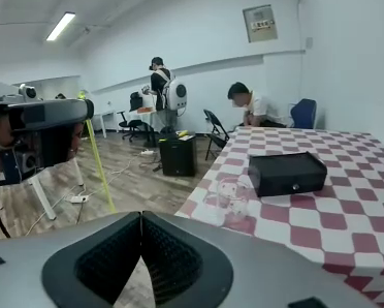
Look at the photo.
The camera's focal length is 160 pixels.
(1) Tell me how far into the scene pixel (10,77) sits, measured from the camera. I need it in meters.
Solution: Around 1.927m
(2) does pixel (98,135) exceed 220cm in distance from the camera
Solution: Yes
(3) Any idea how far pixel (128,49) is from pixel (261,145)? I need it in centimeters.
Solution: Around 371.2cm
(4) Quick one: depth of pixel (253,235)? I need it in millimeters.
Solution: Around 394mm
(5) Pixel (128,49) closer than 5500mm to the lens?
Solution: Yes
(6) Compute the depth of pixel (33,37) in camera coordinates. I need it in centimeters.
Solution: Around 210.1cm
